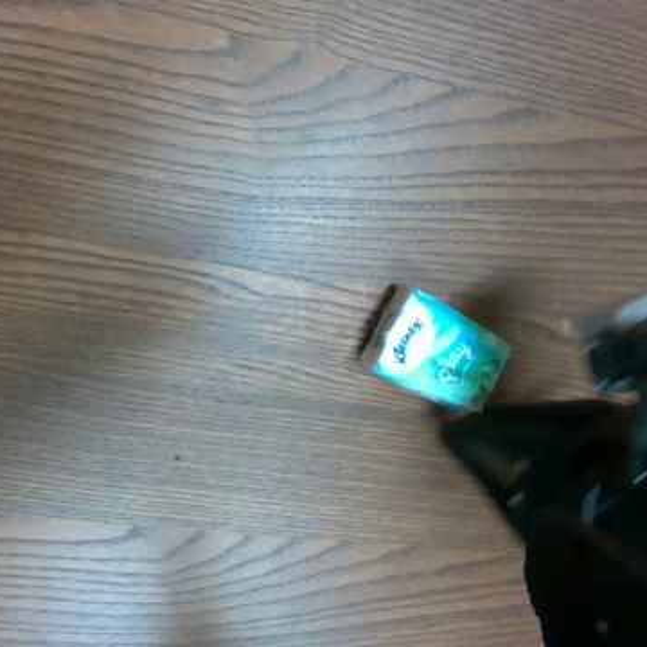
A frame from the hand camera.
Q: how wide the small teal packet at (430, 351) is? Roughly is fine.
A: 5 cm.
